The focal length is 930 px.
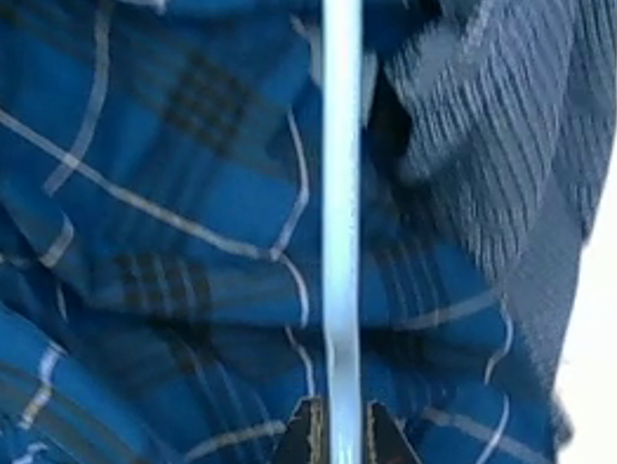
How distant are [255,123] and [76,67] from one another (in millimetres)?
91

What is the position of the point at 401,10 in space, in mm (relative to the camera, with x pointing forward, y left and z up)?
(439, -44, 103)

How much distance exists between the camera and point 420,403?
0.47 m

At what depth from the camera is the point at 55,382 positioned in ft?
1.07

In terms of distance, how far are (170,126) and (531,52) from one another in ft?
0.51

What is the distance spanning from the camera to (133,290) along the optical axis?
0.39 metres

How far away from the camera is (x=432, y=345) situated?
0.48 m

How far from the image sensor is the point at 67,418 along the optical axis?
1.063 ft

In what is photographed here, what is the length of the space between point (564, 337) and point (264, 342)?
23.6cm

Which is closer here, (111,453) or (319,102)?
(111,453)

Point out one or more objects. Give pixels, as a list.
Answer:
- light-blue hanger (340,71)

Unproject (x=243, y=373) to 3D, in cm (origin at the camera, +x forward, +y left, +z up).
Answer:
(42.2, 2.9, -6.5)

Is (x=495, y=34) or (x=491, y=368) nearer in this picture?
(x=495, y=34)

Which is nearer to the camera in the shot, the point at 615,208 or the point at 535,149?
the point at 535,149

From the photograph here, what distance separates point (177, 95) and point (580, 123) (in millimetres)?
281

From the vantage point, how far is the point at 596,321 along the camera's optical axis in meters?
0.63

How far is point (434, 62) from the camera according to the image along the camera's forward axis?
0.39m

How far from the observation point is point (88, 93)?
0.37m
